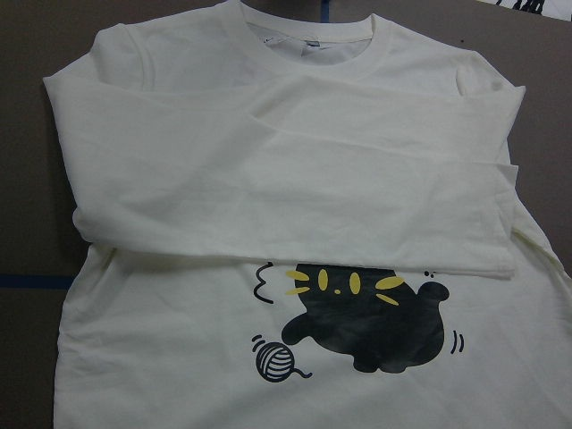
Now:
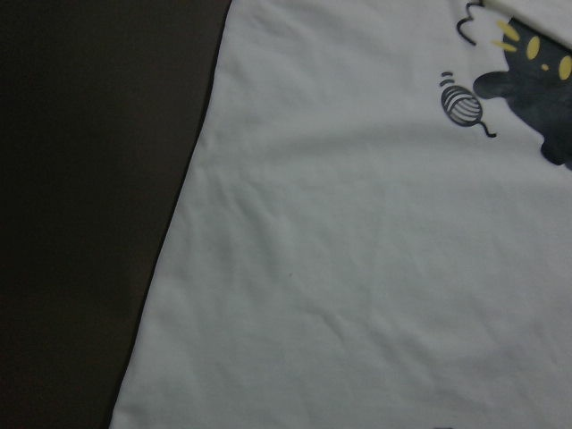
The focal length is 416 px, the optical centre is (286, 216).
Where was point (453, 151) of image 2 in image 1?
[280, 404]
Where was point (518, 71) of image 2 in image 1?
[316, 305]
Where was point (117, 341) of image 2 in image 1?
out of view
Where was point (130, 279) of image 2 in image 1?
out of view
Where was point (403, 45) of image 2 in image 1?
[212, 331]
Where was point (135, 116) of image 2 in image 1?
out of view
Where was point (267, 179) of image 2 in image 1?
out of view
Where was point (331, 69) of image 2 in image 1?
[155, 382]
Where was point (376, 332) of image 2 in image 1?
out of view
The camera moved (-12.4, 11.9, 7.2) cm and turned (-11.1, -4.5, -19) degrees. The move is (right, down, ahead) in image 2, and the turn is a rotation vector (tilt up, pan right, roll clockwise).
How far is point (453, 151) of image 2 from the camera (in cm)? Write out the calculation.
Match in image 1: (280, 404)
Lens distortion: small
Without the rotation = (280, 404) rotated by (11.1, 4.5, 19) degrees = (267, 309)
Disparity in x = 267 - 453 = -186 px
Pixels from centre = 267 - 286 = -19 px
Depth = (focal length * move right - pixels from centre * move ahead) / disparity = (416 * (-12.4) - (-19) * 7.2) / (-186) = (-5158.4 - (-136.8)) / (-186) = -5021.6 / (-186) = 27.0 cm
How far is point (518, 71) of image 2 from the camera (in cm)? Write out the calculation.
Match in image 1: (316, 305)
Lens distortion: small
Without the rotation = (316, 305) rotated by (11.1, 4.5, 19) degrees = (330, 235)
Disparity in x = 330 - 518 = -188 px
Pixels from centre = 330 - 286 = 44 px
Depth = (focal length * move right - pixels from centre * move ahead) / disparity = (416 * (-12.4) - 44 * 7.2) / (-188) = (-5158.4 - 316.8) / (-188) = -5475.2 / (-188) = 29.1 cm
